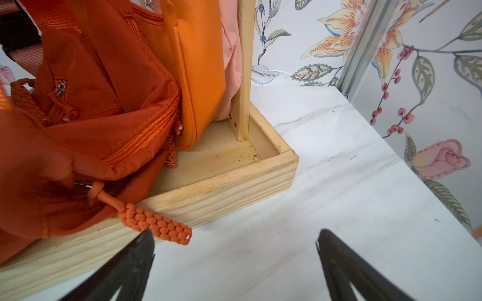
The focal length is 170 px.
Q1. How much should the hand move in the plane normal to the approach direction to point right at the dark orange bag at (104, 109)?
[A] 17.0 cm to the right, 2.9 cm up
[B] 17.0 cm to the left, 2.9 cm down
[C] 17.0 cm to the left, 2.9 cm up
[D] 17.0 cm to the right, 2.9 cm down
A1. C

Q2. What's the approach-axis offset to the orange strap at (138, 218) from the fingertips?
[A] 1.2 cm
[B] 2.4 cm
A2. B

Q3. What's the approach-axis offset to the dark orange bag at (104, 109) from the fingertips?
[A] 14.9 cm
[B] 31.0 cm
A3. A

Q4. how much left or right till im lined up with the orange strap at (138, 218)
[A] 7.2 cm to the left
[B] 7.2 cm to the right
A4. A

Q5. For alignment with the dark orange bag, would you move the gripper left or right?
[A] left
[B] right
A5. A

